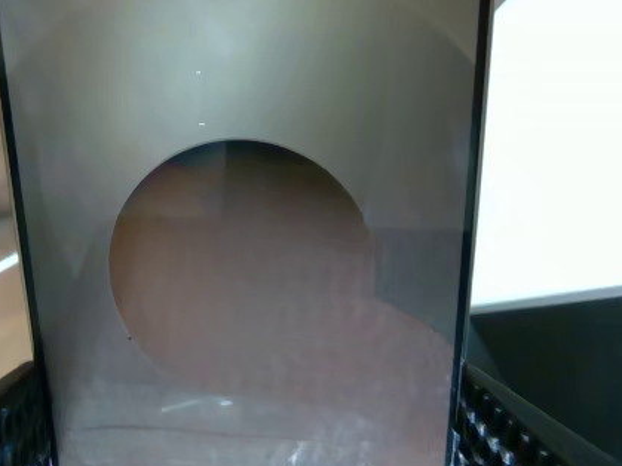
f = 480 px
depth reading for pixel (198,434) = 9.3 cm
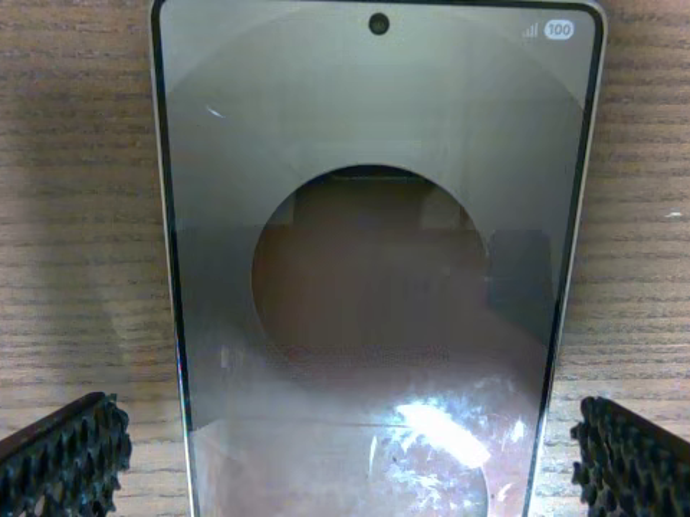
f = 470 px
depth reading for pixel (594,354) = 10.5 cm
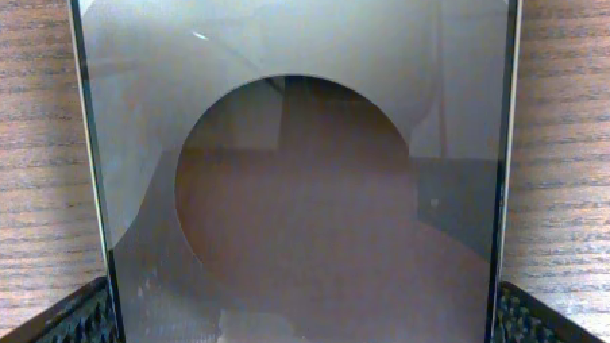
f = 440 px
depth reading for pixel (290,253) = 8.5 cm
